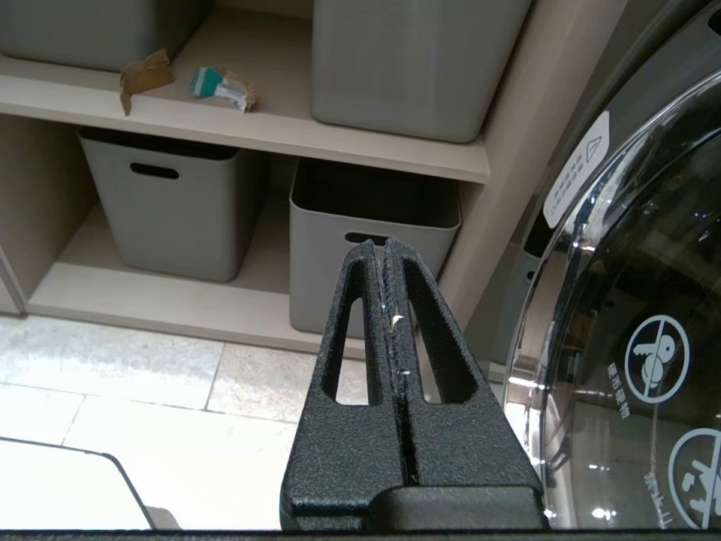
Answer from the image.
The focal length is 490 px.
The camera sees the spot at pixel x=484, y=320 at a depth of 69.3 cm.
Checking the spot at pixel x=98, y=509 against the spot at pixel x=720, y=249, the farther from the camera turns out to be the spot at pixel x=98, y=509.
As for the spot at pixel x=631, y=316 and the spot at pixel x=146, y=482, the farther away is the spot at pixel x=146, y=482.
